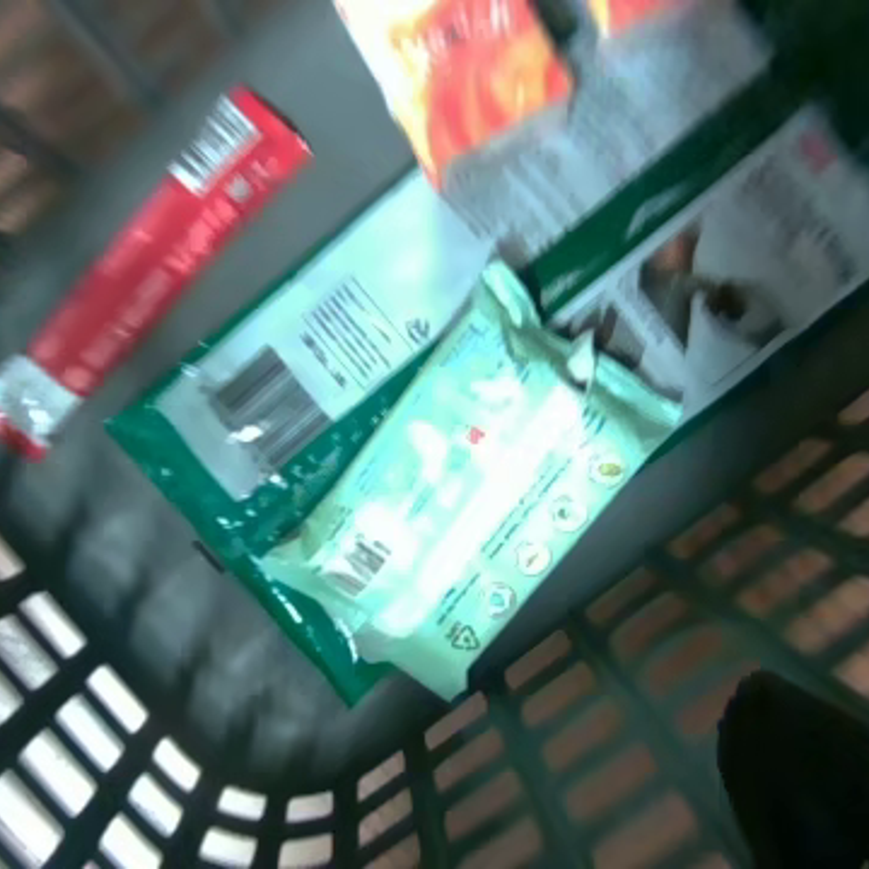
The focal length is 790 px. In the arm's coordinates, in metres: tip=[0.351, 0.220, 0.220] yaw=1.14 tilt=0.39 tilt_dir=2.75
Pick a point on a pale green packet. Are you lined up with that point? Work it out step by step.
Pale green packet: at (505, 450)
Going straight down, the gripper lands at: (346, 501)
Gap right in the picture ~ 0.051 m
Gap up in the picture ~ 0.018 m
Picture right, in the arm's axes = (cos(yaw), sin(yaw)) = (cos(1.14), sin(1.14)) = (0.418, 0.909)
Picture up, in the arm's axes = (-sin(yaw), cos(yaw)) = (-0.909, 0.418)
Move = gap right * picture right + gap up * picture up = 0.051 * (0.418, 0.909) + 0.018 * (-0.909, 0.418) = (0.005, 0.054) m
New position = tip + move = (0.351, 0.220) + (0.005, 0.054) = (0.356, 0.274) m
Length of the move = sqrt(0.005**2 + 0.054**2) = 0.054 m
Lined up (within 0.02 m)? 0.054 >= 0.02, so no
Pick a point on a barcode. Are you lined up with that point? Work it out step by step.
Barcode: at (273, 418)
Going straight down, the gripper lands at: (346, 501)
Gap right in the picture ~ -0.026 m
Gap up in the picture ~ 0.026 m
Picture right, in the arm's axes = (cos(yaw), sin(yaw)) = (cos(1.14), sin(1.14)) = (0.418, 0.909)
Picture up, in the arm's axes = (-sin(yaw), cos(yaw)) = (-0.909, 0.418)
Move = gap right * picture right + gap up * picture up = -0.026 * (0.418, 0.909) + 0.026 * (-0.909, 0.418) = (-0.035, -0.013) m
New position = tip + move = (0.351, 0.220) + (-0.035, -0.013) = (0.316, 0.207) m
Length of the move = sqrt((-0.035)**2 + (-0.013)**2) = 0.037 m
Lined up (within 0.02 m)? 0.037 >= 0.02, so no
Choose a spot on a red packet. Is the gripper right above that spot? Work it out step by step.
Red packet: at (242, 160)
Going straight down, the gripper lands at: (346, 501)
Gap right in the picture ~ -0.038 m
Gap up in the picture ~ 0.117 m
Picture right, in the arm's axes = (cos(yaw), sin(yaw)) = (cos(1.14), sin(1.14)) = (0.418, 0.909)
Picture up, in the arm's axes = (-sin(yaw), cos(yaw)) = (-0.909, 0.418)
Move = gap right * picture right + gap up * picture up = -0.038 * (0.418, 0.909) + 0.117 * (-0.909, 0.418) = (-0.122, 0.014) m
New position = tip + move = (0.351, 0.220) + (-0.122, 0.014) = (0.229, 0.234) m
Length of the move = sqrt((-0.122)**2 + 0.014**2) = 0.123 m
Lined up (within 0.02 m)? 0.123 >= 0.02, so no
